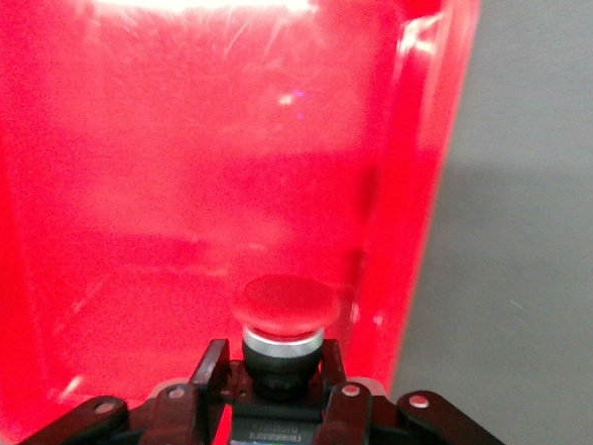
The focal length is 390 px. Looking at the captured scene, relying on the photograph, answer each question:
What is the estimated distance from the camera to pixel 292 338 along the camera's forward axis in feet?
0.430

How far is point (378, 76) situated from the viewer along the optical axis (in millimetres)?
210

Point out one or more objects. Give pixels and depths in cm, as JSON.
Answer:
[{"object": "tray floor", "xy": [175, 186], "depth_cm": 23.4}]

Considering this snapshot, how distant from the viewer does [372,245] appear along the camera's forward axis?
23.9 cm

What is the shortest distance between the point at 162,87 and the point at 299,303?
14.9cm

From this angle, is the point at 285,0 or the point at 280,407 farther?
the point at 285,0

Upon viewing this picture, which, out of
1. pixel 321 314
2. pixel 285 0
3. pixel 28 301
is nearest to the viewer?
pixel 321 314

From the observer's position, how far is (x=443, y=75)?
18.5 cm

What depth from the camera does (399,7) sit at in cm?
19.5

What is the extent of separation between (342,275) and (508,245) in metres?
0.106

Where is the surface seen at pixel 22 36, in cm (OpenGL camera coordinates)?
(-14.4, 9.8, -20.7)

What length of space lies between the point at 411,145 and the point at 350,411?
0.139 metres

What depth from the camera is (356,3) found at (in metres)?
0.198

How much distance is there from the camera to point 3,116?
0.726 ft

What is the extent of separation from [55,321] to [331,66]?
9.73 inches

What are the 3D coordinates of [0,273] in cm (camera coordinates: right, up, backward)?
(-18.5, -3.2, -24.2)

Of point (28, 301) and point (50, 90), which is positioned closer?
point (50, 90)

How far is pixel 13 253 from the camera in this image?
9.69 inches
